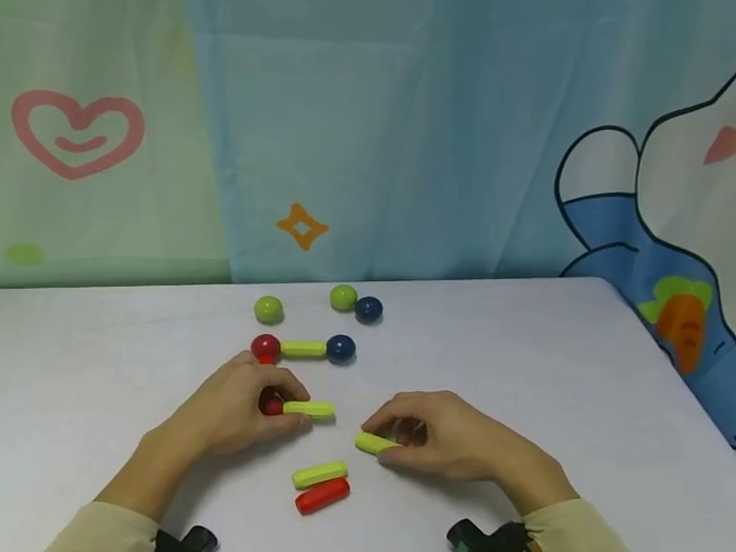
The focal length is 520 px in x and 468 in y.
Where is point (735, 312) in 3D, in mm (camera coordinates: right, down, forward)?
(379, 45, 605)

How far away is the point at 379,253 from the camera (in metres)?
0.680

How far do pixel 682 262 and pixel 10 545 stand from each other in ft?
2.557

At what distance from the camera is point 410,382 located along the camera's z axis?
59.6 centimetres

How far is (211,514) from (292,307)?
285mm

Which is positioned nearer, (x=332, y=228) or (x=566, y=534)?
(x=566, y=534)

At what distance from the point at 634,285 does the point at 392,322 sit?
306 mm

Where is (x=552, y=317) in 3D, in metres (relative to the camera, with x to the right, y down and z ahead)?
(0.227, 0.059, 0.692)

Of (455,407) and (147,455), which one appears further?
(455,407)

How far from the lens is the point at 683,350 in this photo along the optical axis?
0.711 meters

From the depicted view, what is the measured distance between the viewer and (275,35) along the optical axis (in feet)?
1.488

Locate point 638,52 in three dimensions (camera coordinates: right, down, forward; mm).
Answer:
(244, -227, 533)

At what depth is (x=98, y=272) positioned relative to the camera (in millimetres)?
628

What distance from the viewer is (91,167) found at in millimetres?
535

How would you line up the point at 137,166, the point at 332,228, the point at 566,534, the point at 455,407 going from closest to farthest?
the point at 566,534 → the point at 455,407 → the point at 137,166 → the point at 332,228

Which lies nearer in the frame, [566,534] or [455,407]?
[566,534]

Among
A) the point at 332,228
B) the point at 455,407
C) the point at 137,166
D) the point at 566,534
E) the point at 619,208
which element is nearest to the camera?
the point at 566,534

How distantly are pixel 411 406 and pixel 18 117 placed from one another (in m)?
0.474

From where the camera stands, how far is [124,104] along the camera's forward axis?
48.8 centimetres

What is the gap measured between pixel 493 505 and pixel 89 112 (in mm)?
566

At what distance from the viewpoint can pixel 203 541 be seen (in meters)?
0.409

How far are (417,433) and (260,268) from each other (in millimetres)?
304

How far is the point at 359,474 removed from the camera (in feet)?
1.634
